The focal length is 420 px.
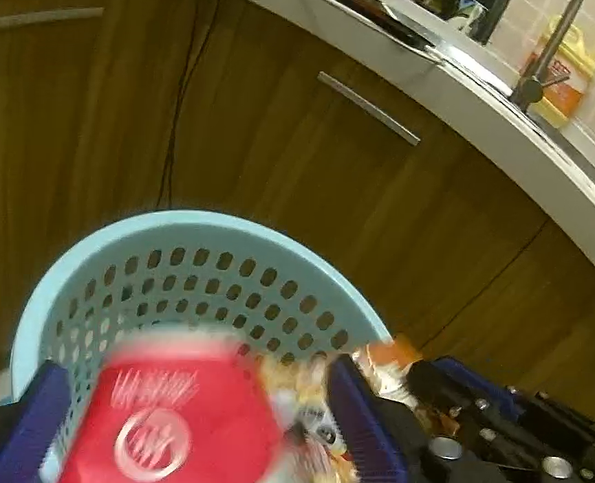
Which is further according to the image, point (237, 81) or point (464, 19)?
point (464, 19)

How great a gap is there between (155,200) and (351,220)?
0.37m

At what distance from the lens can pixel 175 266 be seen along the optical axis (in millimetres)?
332

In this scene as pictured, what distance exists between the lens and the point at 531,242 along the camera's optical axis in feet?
1.44

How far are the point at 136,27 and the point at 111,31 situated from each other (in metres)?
0.04

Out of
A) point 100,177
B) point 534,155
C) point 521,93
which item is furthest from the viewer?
point 521,93

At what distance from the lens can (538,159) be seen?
15.40 inches

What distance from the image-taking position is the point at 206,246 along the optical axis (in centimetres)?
33.1

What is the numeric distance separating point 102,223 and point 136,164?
0.401ft

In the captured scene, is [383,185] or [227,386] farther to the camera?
[383,185]

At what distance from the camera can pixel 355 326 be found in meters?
0.34

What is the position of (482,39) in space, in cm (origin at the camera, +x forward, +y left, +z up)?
(84.1, -45.5, 46.0)

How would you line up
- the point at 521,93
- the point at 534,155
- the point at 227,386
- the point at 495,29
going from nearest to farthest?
the point at 227,386 < the point at 534,155 < the point at 521,93 < the point at 495,29

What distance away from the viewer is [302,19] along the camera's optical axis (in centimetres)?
45.3

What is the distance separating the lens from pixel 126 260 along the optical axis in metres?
0.29

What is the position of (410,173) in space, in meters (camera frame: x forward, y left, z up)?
(0.487, -0.136, 0.080)

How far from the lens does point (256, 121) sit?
21.98 inches

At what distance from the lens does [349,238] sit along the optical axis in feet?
1.86

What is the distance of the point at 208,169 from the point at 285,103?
0.17 m

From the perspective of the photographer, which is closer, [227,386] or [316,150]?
[227,386]

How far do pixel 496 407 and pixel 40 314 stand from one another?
9.50 inches

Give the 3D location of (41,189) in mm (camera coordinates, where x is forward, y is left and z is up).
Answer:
(485, 335, 74)

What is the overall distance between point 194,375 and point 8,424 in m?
0.06
